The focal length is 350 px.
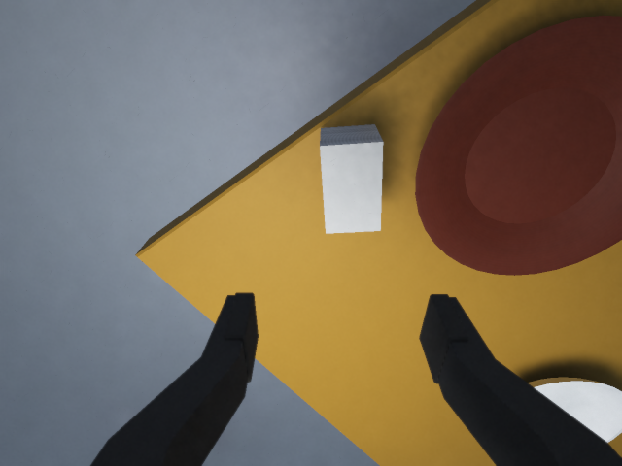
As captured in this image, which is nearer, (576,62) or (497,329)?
(576,62)

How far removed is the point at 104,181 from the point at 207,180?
1.132ft

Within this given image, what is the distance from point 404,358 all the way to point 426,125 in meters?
0.216

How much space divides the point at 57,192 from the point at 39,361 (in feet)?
3.243

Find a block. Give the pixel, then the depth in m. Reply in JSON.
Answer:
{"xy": [352, 178], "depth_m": 0.193}

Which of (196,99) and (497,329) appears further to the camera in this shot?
(196,99)

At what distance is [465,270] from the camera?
0.880 ft

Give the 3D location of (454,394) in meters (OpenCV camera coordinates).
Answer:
(0.037, 0.042, 0.090)

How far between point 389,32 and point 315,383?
0.885 meters

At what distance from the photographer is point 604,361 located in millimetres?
316

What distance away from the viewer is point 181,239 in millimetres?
263

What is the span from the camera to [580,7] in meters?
0.179

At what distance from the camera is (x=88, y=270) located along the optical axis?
52.82 inches

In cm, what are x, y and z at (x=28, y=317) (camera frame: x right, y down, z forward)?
(-121.8, 36.7, 149.2)

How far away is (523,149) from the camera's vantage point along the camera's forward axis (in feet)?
0.702

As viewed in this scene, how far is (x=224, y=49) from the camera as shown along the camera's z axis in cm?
92.6

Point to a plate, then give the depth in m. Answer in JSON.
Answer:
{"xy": [530, 154], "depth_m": 0.215}

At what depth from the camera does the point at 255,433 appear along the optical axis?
6.237 feet

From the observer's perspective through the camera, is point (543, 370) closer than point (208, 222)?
No
